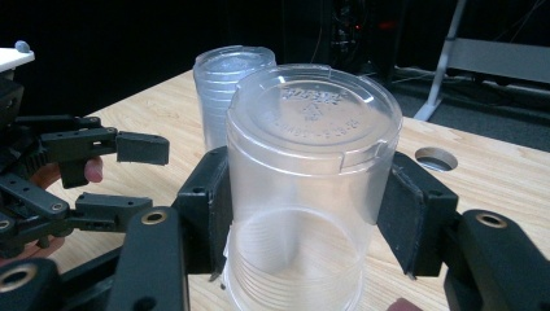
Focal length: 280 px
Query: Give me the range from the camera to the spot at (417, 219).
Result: 7.2 cm
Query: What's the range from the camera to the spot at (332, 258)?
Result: 8.1 cm
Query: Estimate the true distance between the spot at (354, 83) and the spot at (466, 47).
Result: 164.8 cm
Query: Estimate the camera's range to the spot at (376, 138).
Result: 6.8 cm
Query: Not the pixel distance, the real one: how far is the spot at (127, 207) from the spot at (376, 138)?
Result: 14.8 cm
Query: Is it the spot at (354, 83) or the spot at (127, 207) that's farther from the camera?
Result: The spot at (127, 207)
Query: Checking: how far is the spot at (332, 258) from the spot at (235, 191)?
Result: 3.4 cm
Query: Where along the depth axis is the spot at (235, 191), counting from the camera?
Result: 8.0 cm
